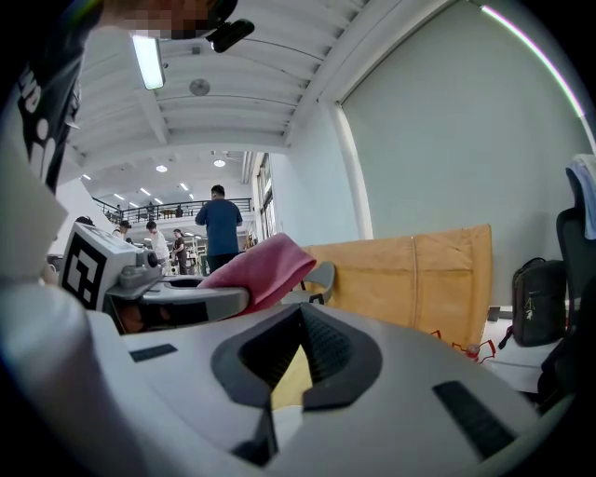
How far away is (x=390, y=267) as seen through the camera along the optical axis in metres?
0.838

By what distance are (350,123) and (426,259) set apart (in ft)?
5.085

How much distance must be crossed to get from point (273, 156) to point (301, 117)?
1734mm

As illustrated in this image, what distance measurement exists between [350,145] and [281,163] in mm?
1884

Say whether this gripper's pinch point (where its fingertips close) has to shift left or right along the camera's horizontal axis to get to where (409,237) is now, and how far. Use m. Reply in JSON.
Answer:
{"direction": "right", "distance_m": 0.685}

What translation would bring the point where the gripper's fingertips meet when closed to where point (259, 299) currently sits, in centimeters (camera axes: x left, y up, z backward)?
(3.8, -2.2, -4.1)

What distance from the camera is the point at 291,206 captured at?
8.256 feet

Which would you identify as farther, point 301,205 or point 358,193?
point 301,205

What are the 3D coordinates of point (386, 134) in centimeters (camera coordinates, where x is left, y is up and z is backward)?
(-77.1, 86.3, -94.4)

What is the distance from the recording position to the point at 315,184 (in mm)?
1734

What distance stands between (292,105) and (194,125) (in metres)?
1.591

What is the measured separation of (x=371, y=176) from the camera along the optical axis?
46.36 inches

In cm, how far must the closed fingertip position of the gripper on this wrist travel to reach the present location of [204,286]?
10.0

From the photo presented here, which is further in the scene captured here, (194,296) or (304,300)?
(304,300)

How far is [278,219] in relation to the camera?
329.1 centimetres

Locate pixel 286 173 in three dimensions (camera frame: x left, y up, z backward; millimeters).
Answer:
(241, 1187, -2632)

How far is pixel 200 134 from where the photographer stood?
66.49 inches

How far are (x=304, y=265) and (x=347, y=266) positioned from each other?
3.858 feet

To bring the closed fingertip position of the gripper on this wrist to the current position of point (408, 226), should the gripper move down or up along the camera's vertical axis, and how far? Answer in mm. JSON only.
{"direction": "up", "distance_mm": 104}

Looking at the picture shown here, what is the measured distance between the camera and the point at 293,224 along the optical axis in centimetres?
250.5

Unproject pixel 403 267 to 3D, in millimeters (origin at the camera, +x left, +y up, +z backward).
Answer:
(-668, -218, -750)

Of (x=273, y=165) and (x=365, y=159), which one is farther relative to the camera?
(x=273, y=165)

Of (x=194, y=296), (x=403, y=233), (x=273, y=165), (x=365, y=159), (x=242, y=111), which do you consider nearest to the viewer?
(x=194, y=296)

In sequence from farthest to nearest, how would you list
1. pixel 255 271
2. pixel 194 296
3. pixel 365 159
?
pixel 365 159 > pixel 255 271 > pixel 194 296

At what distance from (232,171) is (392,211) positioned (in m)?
5.819

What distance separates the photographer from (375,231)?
1193mm

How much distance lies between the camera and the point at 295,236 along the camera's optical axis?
2438 mm
